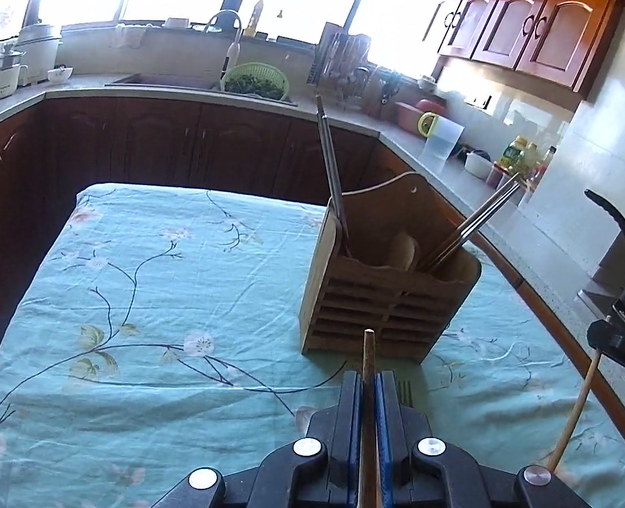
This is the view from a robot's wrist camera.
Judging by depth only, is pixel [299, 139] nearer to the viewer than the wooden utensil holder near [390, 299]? No.
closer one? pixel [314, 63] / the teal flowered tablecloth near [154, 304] teal flowered tablecloth near [154, 304]
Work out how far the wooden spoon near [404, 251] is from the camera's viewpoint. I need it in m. 0.299
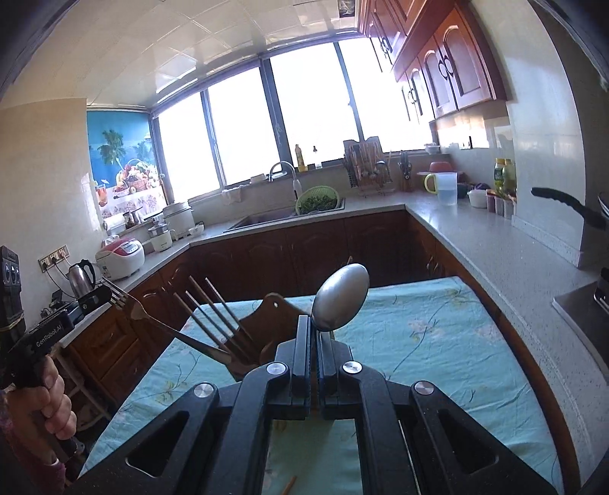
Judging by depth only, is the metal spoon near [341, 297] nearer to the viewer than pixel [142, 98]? Yes.
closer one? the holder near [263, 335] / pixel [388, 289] holder near [263, 335]
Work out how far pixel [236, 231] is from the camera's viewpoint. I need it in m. 1.406
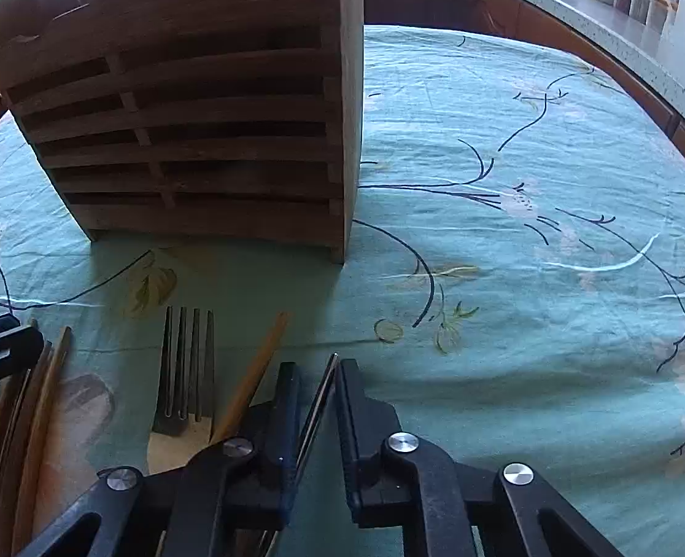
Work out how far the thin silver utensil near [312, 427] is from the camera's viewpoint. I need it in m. 0.115
